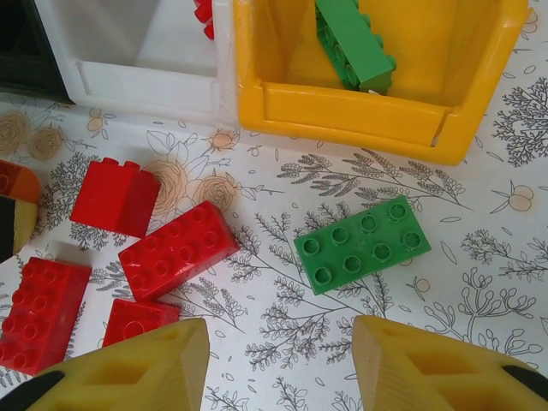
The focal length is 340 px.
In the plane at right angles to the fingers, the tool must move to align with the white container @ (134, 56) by 10.7 centimeters left and 6.8 centimeters up.
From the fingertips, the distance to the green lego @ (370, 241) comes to 9.3 centimeters.
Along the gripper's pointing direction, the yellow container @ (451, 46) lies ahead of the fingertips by 15.8 centimeters.
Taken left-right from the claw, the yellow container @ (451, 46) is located 10.9 centimeters right.
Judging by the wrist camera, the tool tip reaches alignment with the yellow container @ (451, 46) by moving up.
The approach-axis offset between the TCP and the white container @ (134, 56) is 20.6 centimeters.
